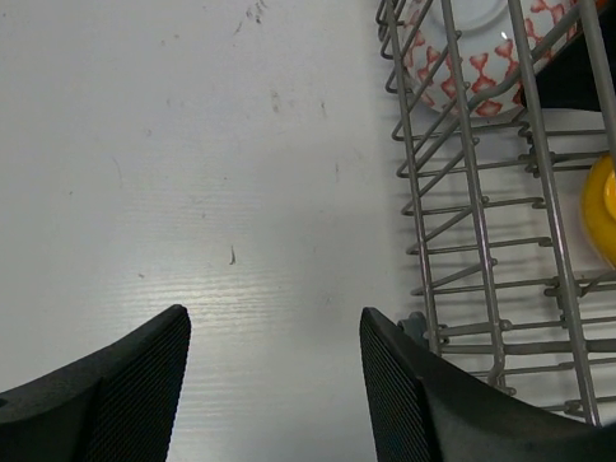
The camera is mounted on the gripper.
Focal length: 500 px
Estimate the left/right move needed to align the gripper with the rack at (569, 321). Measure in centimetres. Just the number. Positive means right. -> +11.1
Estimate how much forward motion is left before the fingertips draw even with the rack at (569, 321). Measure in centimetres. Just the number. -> 2.1
